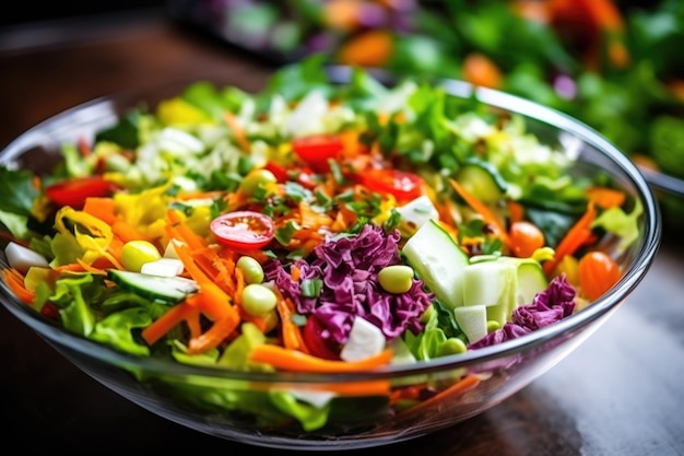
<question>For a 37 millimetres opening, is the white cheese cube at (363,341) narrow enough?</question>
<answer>yes</answer>
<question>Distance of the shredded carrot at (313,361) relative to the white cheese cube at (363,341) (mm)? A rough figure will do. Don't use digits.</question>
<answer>twenty-three millimetres</answer>
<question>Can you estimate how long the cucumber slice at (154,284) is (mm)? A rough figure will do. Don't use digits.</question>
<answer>thirty-six millimetres</answer>
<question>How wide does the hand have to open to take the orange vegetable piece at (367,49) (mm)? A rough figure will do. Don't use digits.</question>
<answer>twenty-six millimetres</answer>
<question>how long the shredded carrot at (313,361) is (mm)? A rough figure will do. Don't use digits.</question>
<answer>fifty-two millimetres</answer>
